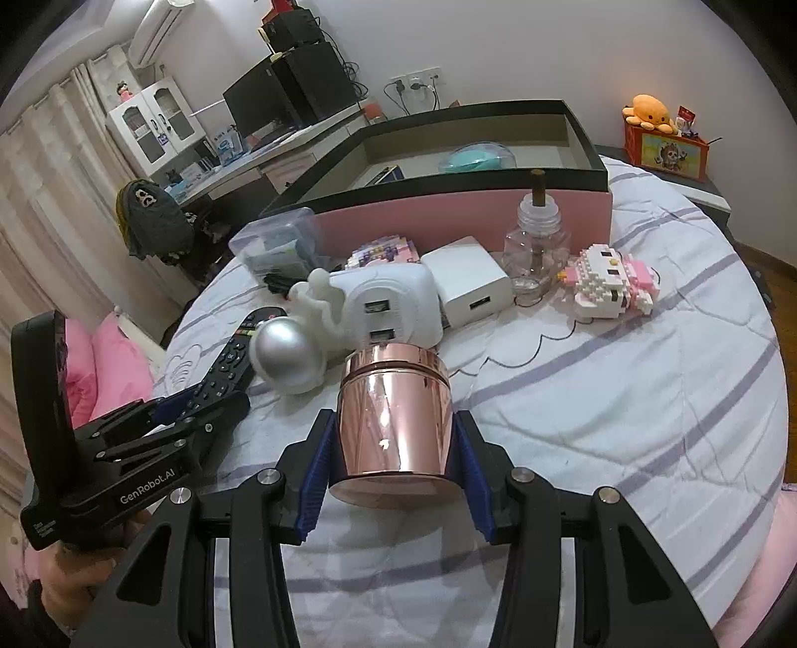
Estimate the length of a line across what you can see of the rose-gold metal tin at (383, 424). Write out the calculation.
Physical span ~ 3.7 cm
Opposite edges: (339, 423), (451, 427)
Apparent span = sqrt((451 - 339)**2 + (427 - 423)**2) = 112 px
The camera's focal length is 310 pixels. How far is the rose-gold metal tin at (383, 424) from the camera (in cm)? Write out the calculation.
Distance = focal length * physical span / apparent span = 310 * 3.7 / 112 = 10.2 cm
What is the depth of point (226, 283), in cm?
31.2
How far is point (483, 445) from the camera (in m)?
0.090
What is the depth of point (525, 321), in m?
0.152
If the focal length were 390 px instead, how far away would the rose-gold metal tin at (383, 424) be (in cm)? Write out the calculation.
Distance = focal length * physical span / apparent span = 390 * 3.7 / 112 = 12.9 cm
